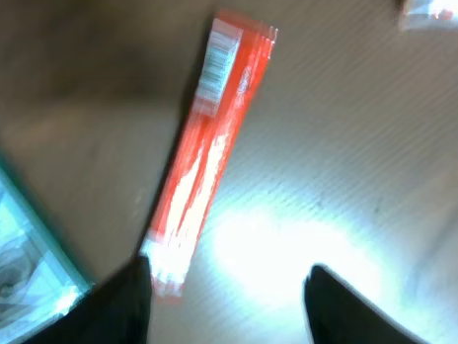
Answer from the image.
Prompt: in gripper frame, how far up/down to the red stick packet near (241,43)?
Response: up by 0.057 m

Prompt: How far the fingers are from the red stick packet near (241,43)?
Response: approx 0.116 m

